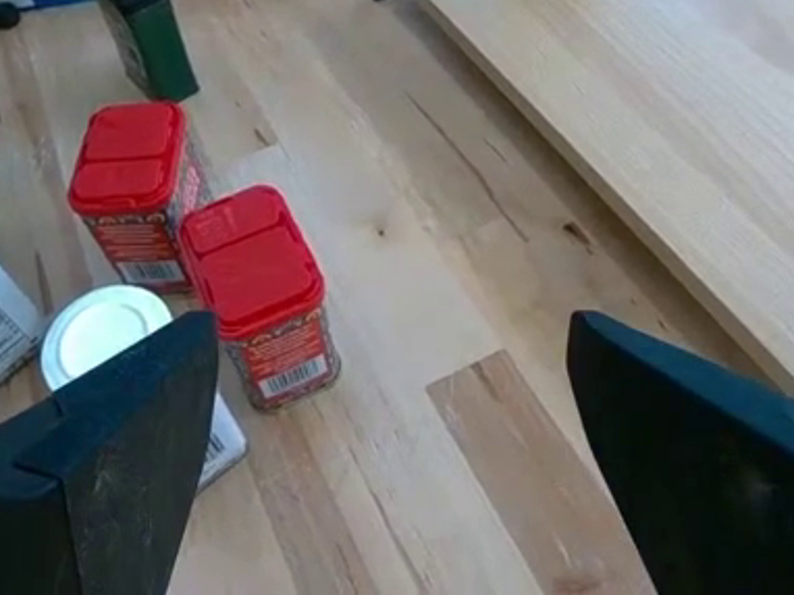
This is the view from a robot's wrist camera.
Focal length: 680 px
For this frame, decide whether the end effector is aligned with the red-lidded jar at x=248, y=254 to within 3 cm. nope
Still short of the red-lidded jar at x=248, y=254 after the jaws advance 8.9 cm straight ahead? yep
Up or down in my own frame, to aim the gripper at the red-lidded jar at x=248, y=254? down
